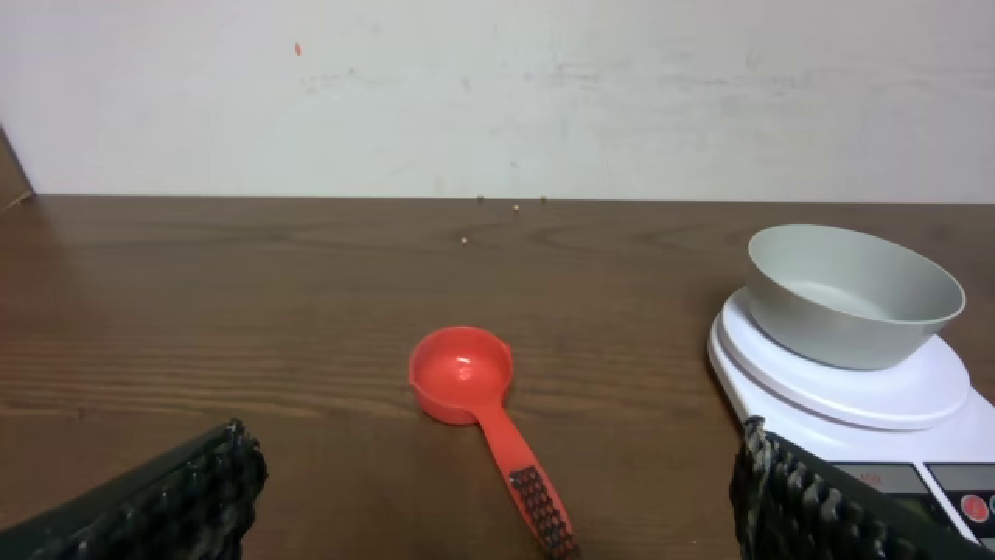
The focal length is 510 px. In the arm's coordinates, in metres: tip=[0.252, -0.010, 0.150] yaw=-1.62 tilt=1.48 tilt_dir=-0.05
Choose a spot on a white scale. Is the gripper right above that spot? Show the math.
White scale: at (896, 422)
Going straight down, the gripper lands: below the image
Error right in the image ≈ 0.221 m
Error up in the image ≈ 0.134 m
Image right, in the arm's axes = (cos(yaw), sin(yaw)) = (cos(-1.62), sin(-1.62)) = (-0.049, -0.999)
Image up, in the arm's axes = (-sin(yaw), cos(yaw)) = (0.999, -0.049)
Move = error right × image right + error up × image up = 0.221 × (-0.049, -0.999) + 0.134 × (0.999, -0.049) = (0.123, -0.227) m
Goal = tip + move = (0.252, -0.010) + (0.123, -0.227) = (0.375, -0.237) m
Length of the move = √(0.123² + (-0.227)²) = 0.258 m
Lined up (within 0.02 m)? 0.258 ≥ 0.02, so no
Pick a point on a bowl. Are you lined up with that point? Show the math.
Bowl: at (855, 297)
Going straight down, the gripper lands: below the image
Error right in the image ≈ 0.256 m
Error up in the image ≈ 0.238 m
Image right, in the arm's axes = (cos(yaw), sin(yaw)) = (cos(-1.62), sin(-1.62)) = (-0.049, -0.999)
Image up, in the arm's axes = (-sin(yaw), cos(yaw)) = (0.999, -0.049)
Move = error right × image right + error up × image up = 0.256 × (-0.049, -0.999) + 0.238 × (0.999, -0.049) = (0.225, -0.267) m
Goal = tip + move = (0.252, -0.010) + (0.225, -0.267) = (0.477, -0.277) m
Length of the move = √(0.225² + (-0.267)²) = 0.349 m
Lined up (within 0.02 m)? 0.349 ≥ 0.02, so no
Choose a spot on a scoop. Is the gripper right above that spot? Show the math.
Scoop: at (460, 357)
Going straight down, the gripper lands: below the image
Error right in the image ≈ -0.026 m
Error up in the image ≈ 0.203 m
Image right, in the arm's axes = (cos(yaw), sin(yaw)) = (cos(-1.62), sin(-1.62)) = (-0.049, -0.999)
Image up, in the arm's axes = (-sin(yaw), cos(yaw)) = (0.999, -0.049)
Move = error right × image right + error up × image up = -0.026 × (-0.049, -0.999) + 0.203 × (0.999, -0.049) = (0.204, 0.016) m
Goal = tip + move = (0.252, -0.010) + (0.204, 0.016) = (0.456, 0.006) m
Length of the move = √(0.204² + 0.016²) = 0.205 m
Lined up (within 0.02 m)? 0.205 ≥ 0.02, so no
